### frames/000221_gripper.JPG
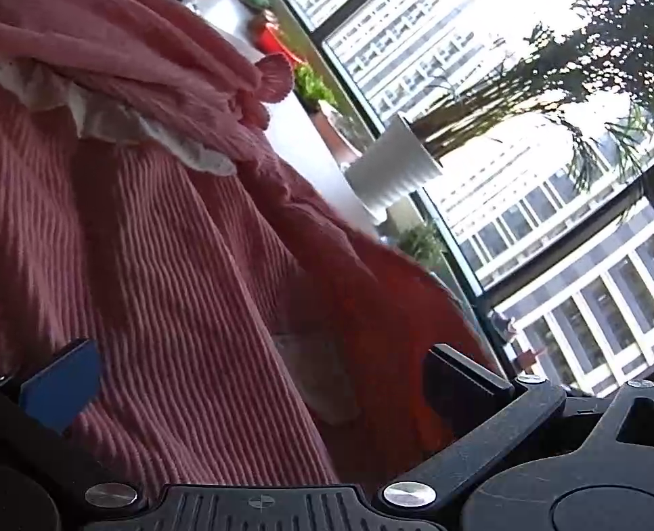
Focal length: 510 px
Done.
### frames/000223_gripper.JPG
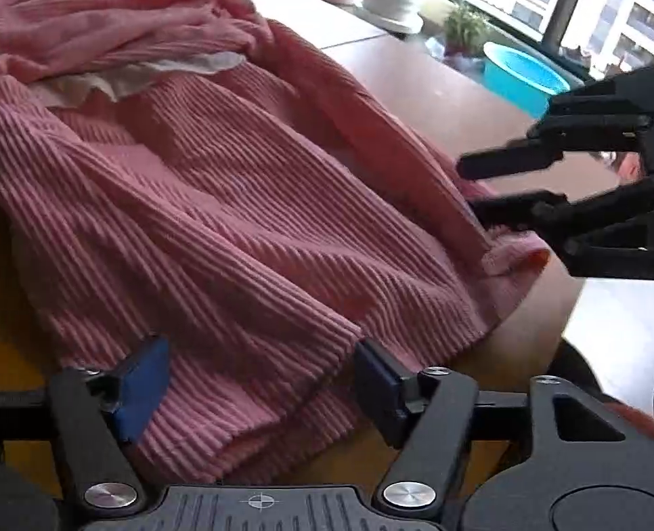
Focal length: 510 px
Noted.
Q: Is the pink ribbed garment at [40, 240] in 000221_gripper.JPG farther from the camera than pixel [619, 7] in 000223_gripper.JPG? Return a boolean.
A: false
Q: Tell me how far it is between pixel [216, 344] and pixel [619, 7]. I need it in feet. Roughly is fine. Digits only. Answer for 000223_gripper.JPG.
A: 7
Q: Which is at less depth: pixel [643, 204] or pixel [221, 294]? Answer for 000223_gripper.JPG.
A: pixel [221, 294]
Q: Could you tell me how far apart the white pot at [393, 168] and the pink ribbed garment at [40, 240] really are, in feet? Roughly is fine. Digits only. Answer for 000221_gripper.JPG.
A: 6
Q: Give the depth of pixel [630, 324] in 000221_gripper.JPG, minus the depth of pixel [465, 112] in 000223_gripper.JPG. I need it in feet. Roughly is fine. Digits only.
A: 5
